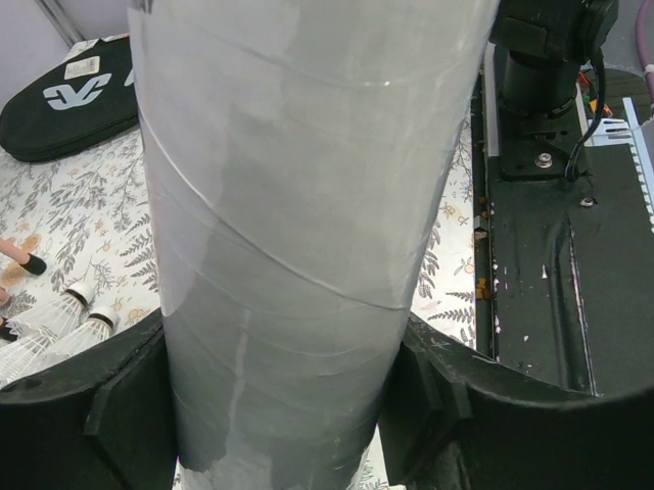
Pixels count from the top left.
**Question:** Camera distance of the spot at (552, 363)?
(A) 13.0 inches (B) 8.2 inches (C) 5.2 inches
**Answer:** (A) 13.0 inches

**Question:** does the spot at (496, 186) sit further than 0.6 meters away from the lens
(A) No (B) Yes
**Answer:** (A) No

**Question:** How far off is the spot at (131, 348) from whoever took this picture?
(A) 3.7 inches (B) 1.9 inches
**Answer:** (A) 3.7 inches

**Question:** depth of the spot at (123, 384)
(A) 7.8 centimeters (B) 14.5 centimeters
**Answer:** (A) 7.8 centimeters

